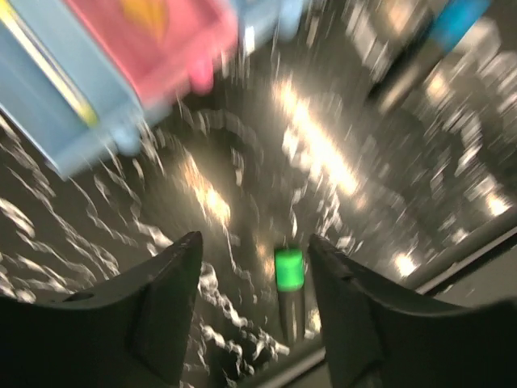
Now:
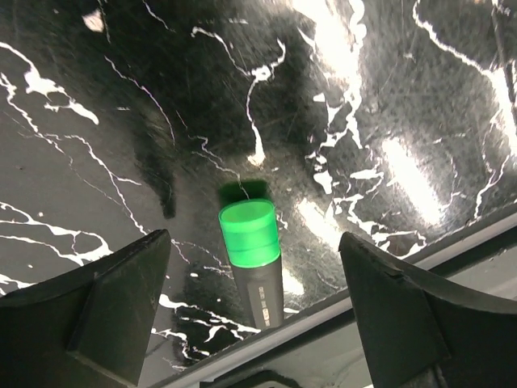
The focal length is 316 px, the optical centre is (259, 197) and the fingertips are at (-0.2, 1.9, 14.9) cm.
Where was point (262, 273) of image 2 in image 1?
[294, 294]
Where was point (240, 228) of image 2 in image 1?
[285, 263]
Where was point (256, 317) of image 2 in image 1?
[288, 332]
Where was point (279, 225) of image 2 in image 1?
[302, 268]
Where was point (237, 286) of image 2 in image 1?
[279, 307]
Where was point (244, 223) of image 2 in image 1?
[287, 260]
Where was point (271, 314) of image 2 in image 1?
[297, 332]
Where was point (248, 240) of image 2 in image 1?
[288, 273]
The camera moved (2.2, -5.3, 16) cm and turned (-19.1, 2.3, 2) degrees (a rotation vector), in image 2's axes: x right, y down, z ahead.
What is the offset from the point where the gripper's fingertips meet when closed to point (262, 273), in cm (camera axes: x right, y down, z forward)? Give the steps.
Match in image 1: (294, 294)
Lens distortion: small
Without the rotation = (294, 294) rotated by (19.1, -2.3, -2) degrees = (281, 185)
Shift in y = 185 − 273 = -88 px
Pixels from centre = 185 − 197 = -12 px
Depth = (focal length × move down − pixels from centre × move ahead) / shift = (316 × (-5.3) − (-12) × 16) / (-88) = (-1674.8 − (-192)) / (-88) = -1482.8 / (-88) = 16.8 cm
Right of the camera = (x − centre x) × depth / focal length = (262 − 259) × 16.8 / 316 = 0.2 cm
Down from the camera = (y − centre y) × depth / focal length = (273 − 197) × 16.8 / 316 = 4.0 cm
Offset = (right, down, depth) − fingertips = (0.2, 4.0, 16.8) − (-0.2, 1.9, 14.9) = (0.4, 2.1, 1.9) cm
Would the fingertips close on that exact spot? no
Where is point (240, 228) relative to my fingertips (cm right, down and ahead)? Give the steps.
Match in image 1: (285, 263)
Lens distortion: small
Without the rotation = (285, 263) rotated by (19.1, -2.3, -2) degrees = (272, 156)
Shift in y = 156 − 228 = -72 px
Pixels from centre = 156 − 197 = -41 px
Depth = (focal length × move down − pixels from centre × move ahead) / shift = (316 × (-5.3) − (-41) × 16) / (-72) = (-1674.8 − (-656)) / (-72) = -1018.8 / (-72) = 14.1 cm
Right of the camera = (x − centre x) × depth / focal length = (240 − 259) × 14.1 / 316 = -0.8 cm
Down from the camera = (y − centre y) × depth / focal length = (228 − 197) × 14.1 / 316 = 1.4 cm
Offset = (right, down, depth) − fingertips = (-0.8, 1.4, 14.1) − (-0.2, 1.9, 14.9) = (-0.6, -0.5, -0.8) cm
Would the fingertips close on that exact spot? maybe
